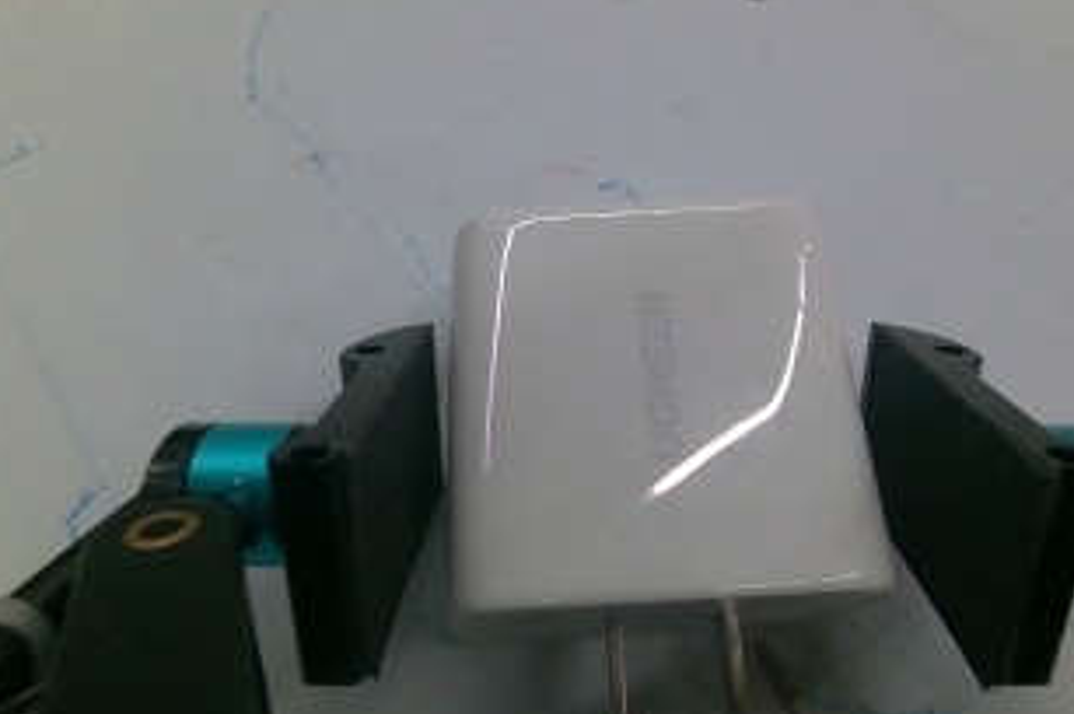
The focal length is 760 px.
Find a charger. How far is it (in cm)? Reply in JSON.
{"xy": [662, 488], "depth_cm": 7.4}
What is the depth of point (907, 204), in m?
0.130
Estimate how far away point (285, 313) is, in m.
0.119
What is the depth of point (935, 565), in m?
0.080
